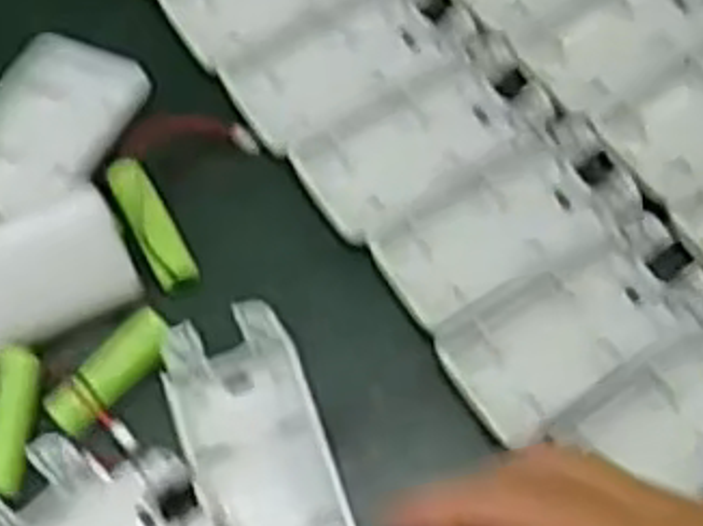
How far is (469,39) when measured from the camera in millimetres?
468

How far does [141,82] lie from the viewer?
1.522 feet

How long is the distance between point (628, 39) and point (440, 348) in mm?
145

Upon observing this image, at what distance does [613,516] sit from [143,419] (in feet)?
0.614

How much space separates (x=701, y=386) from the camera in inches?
16.67

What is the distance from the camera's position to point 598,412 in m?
0.413

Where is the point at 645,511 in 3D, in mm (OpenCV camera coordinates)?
(72, 61, 296)

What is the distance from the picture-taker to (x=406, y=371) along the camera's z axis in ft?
1.404

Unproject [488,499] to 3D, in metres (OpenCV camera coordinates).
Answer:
(0.035, 0.060, 0.310)

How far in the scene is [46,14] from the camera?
19.29 inches

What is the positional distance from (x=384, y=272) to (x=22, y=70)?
16.0 cm

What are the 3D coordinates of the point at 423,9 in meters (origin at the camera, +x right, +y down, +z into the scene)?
(0.028, -0.098, 0.477)

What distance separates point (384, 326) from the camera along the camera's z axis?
43.4cm

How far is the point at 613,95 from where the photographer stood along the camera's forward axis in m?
0.456

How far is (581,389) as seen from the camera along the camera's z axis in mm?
416

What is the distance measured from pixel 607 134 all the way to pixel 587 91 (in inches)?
0.74
